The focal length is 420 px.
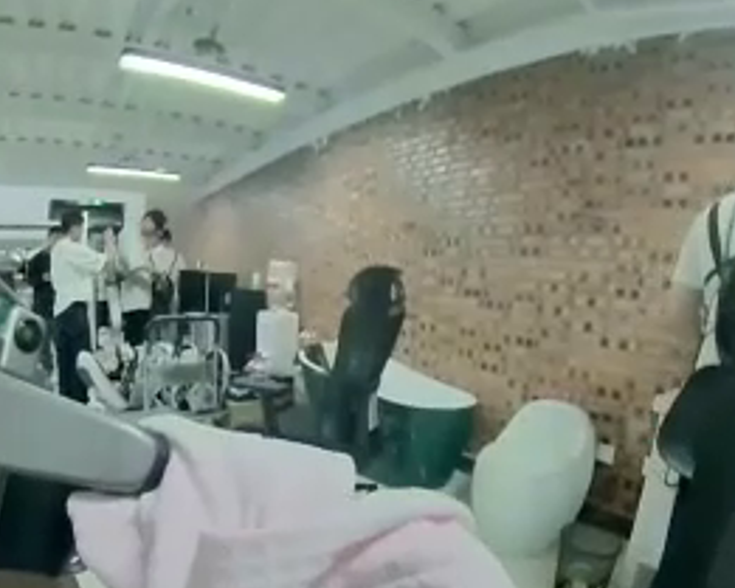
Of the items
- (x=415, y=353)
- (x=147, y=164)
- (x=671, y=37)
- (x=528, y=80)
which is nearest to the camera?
(x=671, y=37)

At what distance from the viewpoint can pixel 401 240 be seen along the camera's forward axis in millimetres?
3014

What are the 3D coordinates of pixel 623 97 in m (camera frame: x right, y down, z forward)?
(1.176, -1.031, 1.814)

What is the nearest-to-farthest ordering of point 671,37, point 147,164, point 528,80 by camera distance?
point 671,37 → point 528,80 → point 147,164

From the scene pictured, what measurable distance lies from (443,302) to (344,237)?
4.095 ft

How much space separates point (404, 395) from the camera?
2203 millimetres

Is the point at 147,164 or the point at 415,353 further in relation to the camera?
the point at 147,164

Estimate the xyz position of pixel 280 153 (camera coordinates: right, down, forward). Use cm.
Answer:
(-93.9, -150.5, 465.2)

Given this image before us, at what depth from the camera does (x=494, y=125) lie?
2.44 metres

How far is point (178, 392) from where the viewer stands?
9.206 feet

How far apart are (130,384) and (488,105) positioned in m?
2.98

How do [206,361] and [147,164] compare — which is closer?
[206,361]

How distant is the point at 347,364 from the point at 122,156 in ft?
18.46

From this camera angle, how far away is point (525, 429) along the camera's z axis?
1.69 m

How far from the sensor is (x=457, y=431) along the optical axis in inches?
81.24

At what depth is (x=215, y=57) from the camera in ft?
11.31

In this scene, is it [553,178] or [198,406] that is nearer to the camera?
[553,178]

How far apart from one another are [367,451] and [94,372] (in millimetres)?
2184

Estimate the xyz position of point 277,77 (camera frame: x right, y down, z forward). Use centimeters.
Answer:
(-83.2, -193.8, 380.3)

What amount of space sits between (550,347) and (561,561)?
1115 millimetres

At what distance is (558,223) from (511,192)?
369mm

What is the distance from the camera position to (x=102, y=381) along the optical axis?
2.73 metres

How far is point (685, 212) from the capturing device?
60.72 inches
